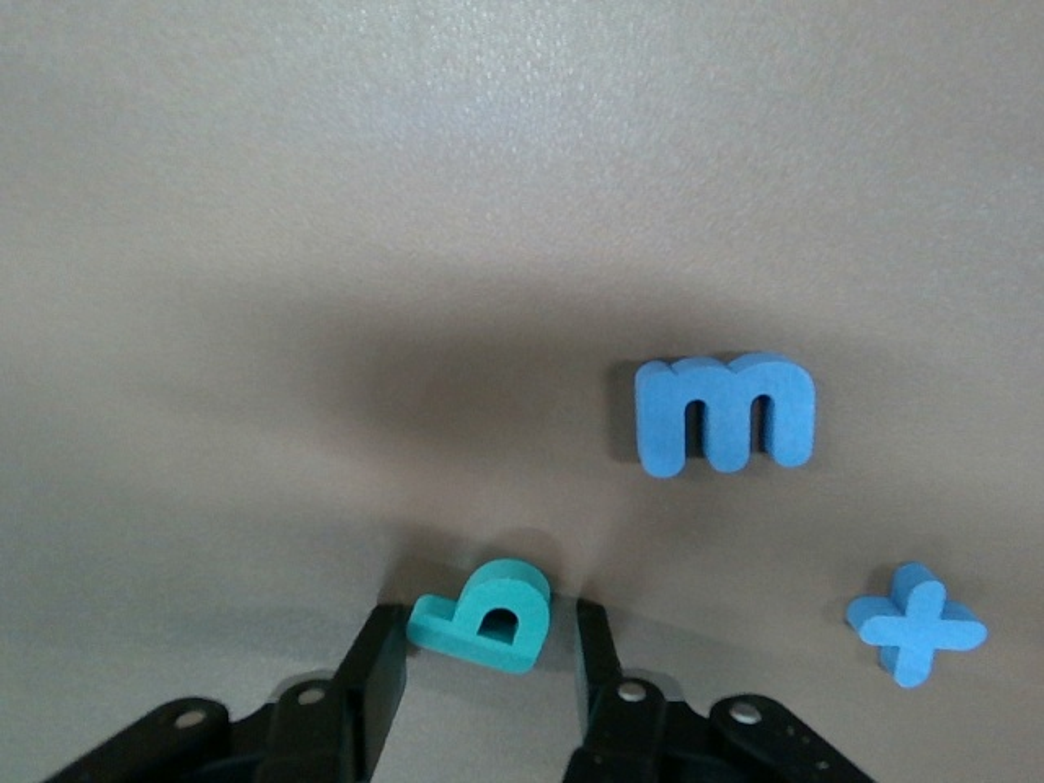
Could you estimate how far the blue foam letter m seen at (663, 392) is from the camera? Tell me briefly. Roughly 5.1 inches from the viewpoint.
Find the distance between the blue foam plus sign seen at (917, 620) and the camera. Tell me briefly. Looks like 5.7 inches.
